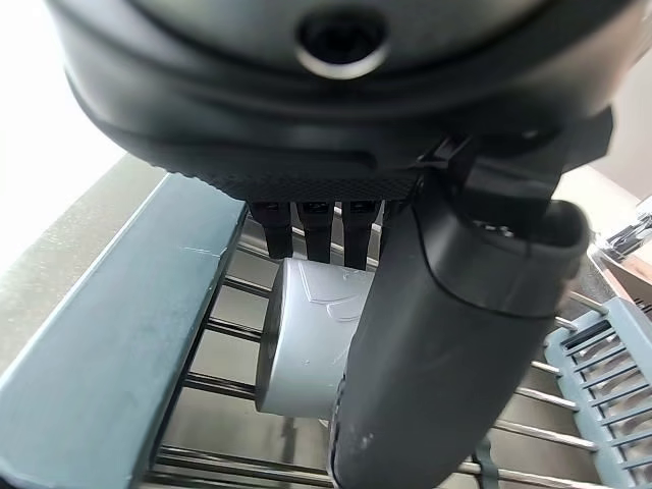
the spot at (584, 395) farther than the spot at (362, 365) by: 19 centimeters
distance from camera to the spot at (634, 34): 4 centimeters
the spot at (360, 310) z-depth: 13 centimeters
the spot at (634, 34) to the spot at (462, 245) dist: 4 centimeters
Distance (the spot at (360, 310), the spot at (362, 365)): 5 centimeters
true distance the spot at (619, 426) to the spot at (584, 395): 3 centimeters
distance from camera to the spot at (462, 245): 5 centimeters
